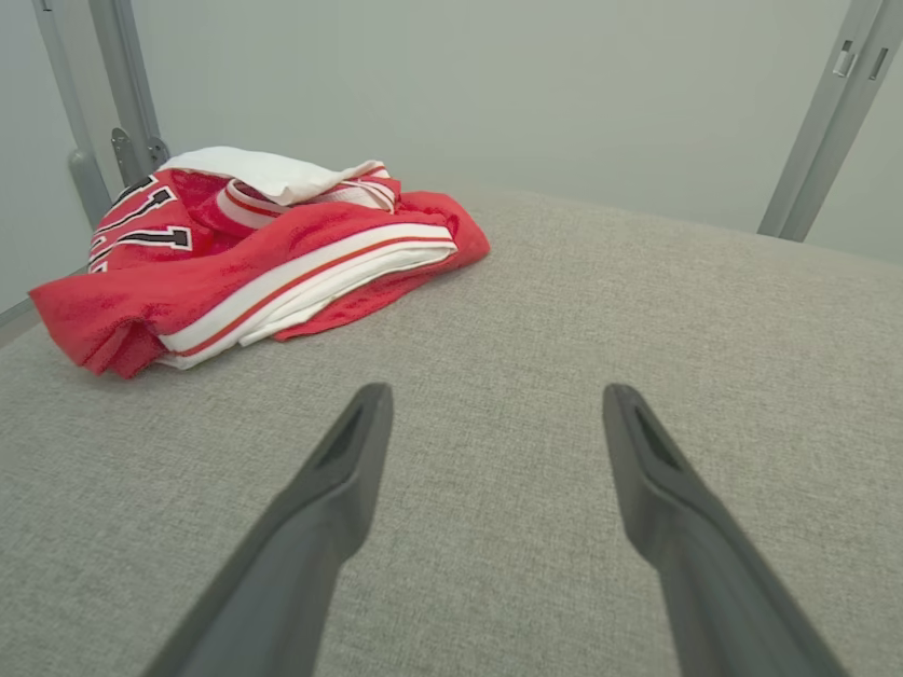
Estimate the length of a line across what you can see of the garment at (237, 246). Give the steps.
Physical size ≈ 22.3 cm
Edges: (34, 301), (434, 194)
Size in the image = sqrt((434 - 34)^2 + (301 - 194)^2) = 414 px
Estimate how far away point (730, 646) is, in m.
0.061
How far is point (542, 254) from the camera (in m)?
0.354
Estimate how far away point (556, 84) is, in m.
0.691
